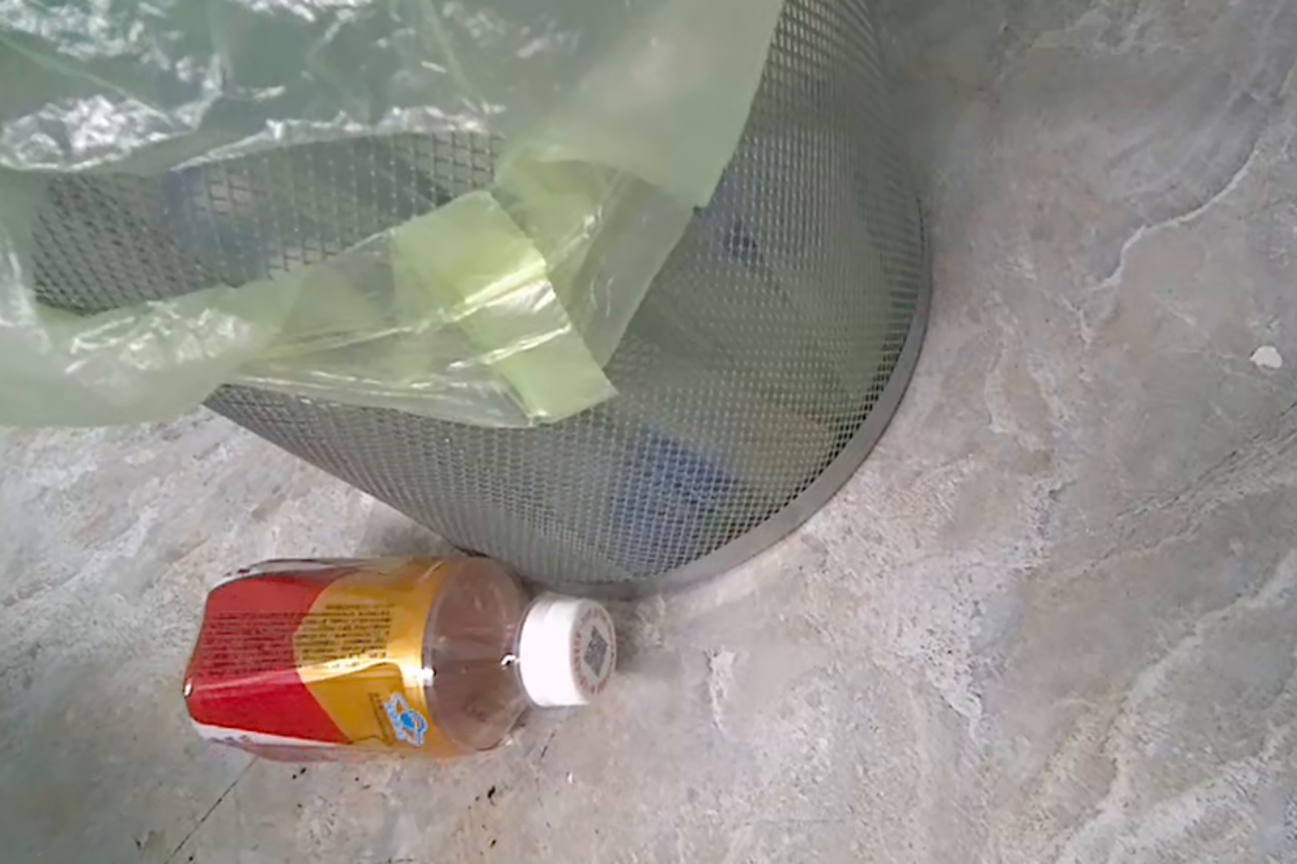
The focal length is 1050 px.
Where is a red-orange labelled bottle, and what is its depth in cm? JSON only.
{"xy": [388, 661], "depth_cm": 30.9}
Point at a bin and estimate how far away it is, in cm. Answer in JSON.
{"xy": [763, 357], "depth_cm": 28.6}
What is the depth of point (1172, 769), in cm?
28.5
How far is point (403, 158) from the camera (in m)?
0.150
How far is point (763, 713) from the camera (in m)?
0.328
